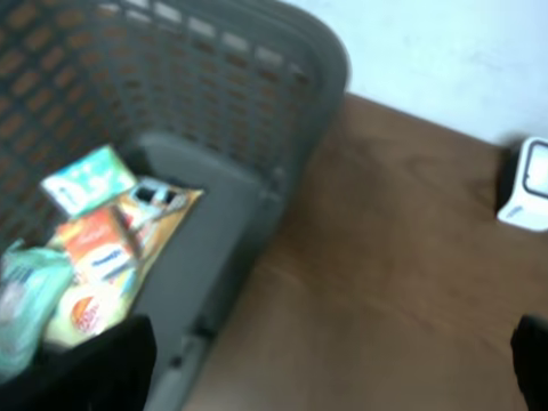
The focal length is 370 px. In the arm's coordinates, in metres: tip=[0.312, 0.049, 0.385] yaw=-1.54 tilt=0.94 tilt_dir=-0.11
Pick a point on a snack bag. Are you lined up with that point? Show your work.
Snack bag: pixel (95, 178)
Spot straight below the gripper: (264, 379)
Gap right in the picture: about -0.207 m
Gap up in the picture: about 0.194 m
Picture right, in the arm's axes = (cos(yaw), sin(yaw)) = (cos(-1.54), sin(-1.54)) = (0.031, -1.000)
Picture up, in the arm's axes = (-sin(yaw), cos(yaw)) = (1.000, 0.031)
Move = gap right * picture right + gap up * picture up = -0.207 * (0.031, -1.000) + 0.194 * (1.000, 0.031) = (0.188, 0.213) m
Target = tip + move = (0.312, 0.049) + (0.188, 0.213) = (0.500, 0.262) m
Length of the move = sqrt(0.188^2 + 0.213^2) = 0.284 m
Lined up (within 0.02 m)? 0.284 >= 0.02, so no
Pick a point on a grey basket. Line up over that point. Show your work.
Grey basket: pixel (196, 81)
Spot straight below the gripper: (264, 379)
Gap right in the picture: about -0.107 m
Gap up in the picture: about 0.292 m
Picture right, in the arm's axes = (cos(yaw), sin(yaw)) = (cos(-1.54), sin(-1.54)) = (0.031, -1.000)
Picture up, in the arm's axes = (-sin(yaw), cos(yaw)) = (1.000, 0.031)
Move = gap right * picture right + gap up * picture up = -0.107 * (0.031, -1.000) + 0.292 * (1.000, 0.031) = (0.289, 0.116) m
Target = tip + move = (0.312, 0.049) + (0.289, 0.116) = (0.601, 0.165) m
Length of the move = sqrt(0.289^2 + 0.116^2) = 0.311 m
Already lined up (within 0.02 m)? 0.311 >= 0.02, so no
